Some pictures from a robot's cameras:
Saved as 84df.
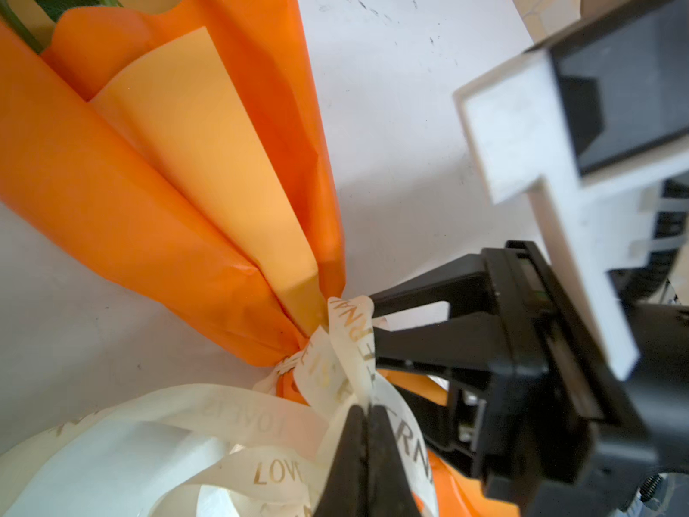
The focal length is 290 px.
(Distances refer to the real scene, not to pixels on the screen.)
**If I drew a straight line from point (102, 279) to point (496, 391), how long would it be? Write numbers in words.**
twenty centimetres

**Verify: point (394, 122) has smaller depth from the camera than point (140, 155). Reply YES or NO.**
NO

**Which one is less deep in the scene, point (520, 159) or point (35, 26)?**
point (520, 159)

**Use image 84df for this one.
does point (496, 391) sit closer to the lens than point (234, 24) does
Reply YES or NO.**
YES

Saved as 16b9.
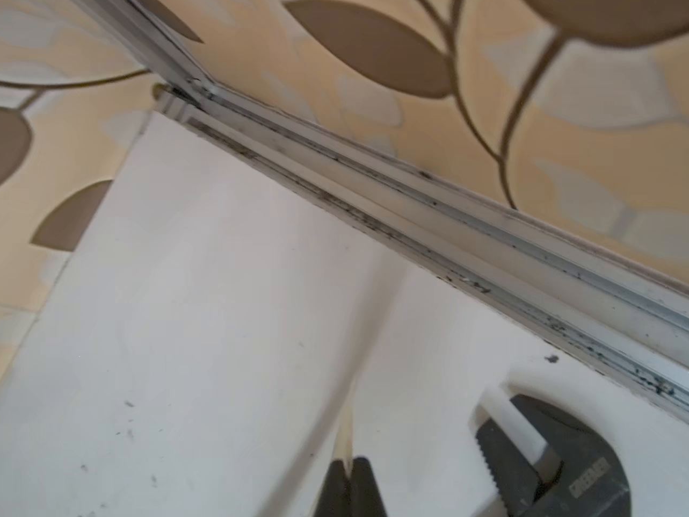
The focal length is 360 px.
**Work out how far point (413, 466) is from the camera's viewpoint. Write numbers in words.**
twenty centimetres

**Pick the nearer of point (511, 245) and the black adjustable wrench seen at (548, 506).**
the black adjustable wrench seen at (548, 506)

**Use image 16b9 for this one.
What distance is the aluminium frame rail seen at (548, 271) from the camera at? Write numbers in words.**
twenty-four centimetres

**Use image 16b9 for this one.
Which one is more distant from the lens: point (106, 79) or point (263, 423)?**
point (106, 79)

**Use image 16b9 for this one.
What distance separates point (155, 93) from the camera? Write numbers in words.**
forty-five centimetres

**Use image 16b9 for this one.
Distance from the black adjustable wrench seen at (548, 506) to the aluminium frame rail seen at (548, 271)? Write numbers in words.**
fourteen centimetres

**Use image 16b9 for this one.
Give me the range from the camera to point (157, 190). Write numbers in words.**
thirty-eight centimetres

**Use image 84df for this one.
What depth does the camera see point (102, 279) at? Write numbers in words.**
seventeen centimetres

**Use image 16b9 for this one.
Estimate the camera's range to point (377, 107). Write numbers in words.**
twenty-six centimetres

